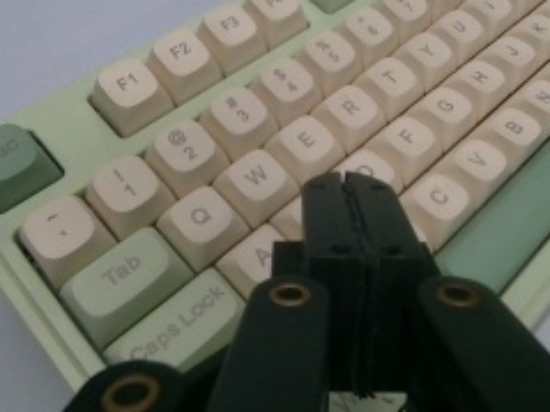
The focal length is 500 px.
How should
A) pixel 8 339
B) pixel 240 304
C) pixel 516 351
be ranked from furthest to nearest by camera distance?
1. pixel 8 339
2. pixel 240 304
3. pixel 516 351

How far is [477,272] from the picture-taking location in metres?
0.127

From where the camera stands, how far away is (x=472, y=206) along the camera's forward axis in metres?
0.138

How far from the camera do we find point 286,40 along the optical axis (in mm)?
168

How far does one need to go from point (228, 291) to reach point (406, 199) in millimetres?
55

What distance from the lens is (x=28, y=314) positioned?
0.399 feet

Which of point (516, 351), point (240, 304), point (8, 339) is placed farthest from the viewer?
point (8, 339)

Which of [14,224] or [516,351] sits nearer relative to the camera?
[516,351]

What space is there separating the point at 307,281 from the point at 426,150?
0.284 feet

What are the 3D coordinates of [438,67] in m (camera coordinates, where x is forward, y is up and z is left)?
(0.161, 0.046, -0.054)

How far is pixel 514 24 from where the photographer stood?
0.183 m

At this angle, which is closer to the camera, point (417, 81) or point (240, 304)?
point (240, 304)

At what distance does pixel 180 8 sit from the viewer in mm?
219

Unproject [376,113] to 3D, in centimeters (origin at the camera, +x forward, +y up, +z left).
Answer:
(15.0, 2.8, -3.1)

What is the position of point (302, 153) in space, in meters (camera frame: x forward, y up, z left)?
(0.141, 0.015, -0.008)

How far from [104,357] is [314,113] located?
8.8 cm

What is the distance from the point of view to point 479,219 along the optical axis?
0.136m

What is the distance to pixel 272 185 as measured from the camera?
5.35 inches

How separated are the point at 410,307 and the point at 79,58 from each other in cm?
17.9

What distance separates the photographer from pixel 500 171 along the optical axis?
0.141m

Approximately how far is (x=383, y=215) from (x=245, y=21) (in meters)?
0.101

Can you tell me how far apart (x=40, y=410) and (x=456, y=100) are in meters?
0.149

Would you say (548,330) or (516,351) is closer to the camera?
(516,351)
